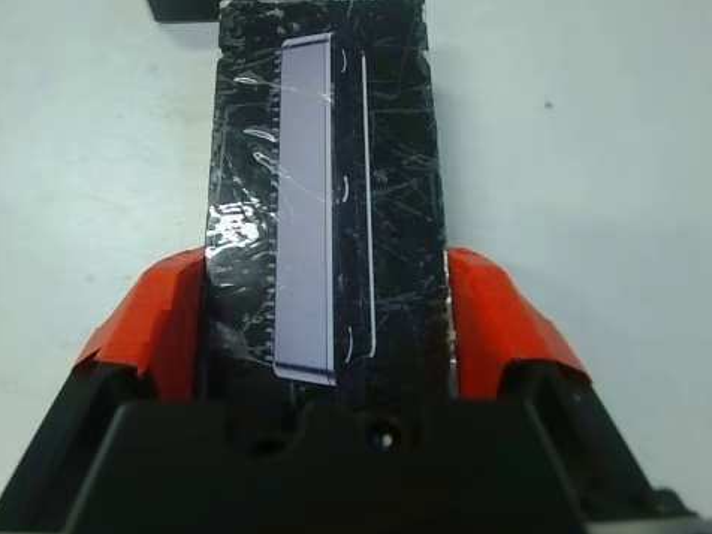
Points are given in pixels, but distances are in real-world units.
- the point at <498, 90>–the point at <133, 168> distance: 0.114 meters
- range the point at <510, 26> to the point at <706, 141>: 0.069 meters
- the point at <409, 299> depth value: 0.102 meters
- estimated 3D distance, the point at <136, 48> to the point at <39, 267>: 0.078 meters
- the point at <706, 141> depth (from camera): 0.144 meters
